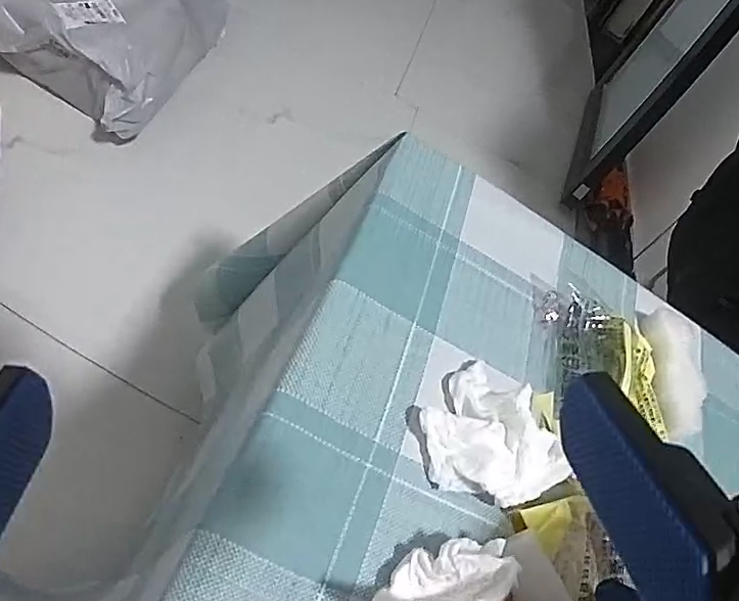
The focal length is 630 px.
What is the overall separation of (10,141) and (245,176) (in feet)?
1.134

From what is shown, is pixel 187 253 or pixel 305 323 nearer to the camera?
pixel 305 323

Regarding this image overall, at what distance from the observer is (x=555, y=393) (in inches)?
13.24

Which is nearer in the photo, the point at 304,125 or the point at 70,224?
the point at 70,224

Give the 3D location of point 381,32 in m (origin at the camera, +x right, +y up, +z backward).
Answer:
(0.035, 0.584, -1.292)

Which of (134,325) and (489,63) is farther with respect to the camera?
(489,63)

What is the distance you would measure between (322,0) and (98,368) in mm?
972

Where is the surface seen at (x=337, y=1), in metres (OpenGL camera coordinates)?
(-0.061, 0.661, -1.286)

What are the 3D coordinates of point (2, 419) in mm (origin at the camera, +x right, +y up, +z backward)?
(-55, -20, -84)

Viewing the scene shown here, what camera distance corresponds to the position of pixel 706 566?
68 millimetres

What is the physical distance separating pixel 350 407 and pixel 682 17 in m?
1.341

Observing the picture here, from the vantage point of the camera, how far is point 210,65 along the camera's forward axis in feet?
3.228

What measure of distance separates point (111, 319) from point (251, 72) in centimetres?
54.9

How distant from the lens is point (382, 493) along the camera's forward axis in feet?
0.870

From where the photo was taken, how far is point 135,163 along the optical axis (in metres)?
0.812

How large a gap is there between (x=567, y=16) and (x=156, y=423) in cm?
188.2

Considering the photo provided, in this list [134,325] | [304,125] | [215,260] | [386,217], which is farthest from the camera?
[304,125]

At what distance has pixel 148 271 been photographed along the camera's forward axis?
74.3 centimetres

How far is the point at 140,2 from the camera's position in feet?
2.613

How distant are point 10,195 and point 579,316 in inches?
26.59

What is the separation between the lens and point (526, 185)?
3.995ft

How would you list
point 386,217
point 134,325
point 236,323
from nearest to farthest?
point 386,217
point 236,323
point 134,325

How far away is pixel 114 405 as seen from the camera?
2.106 feet
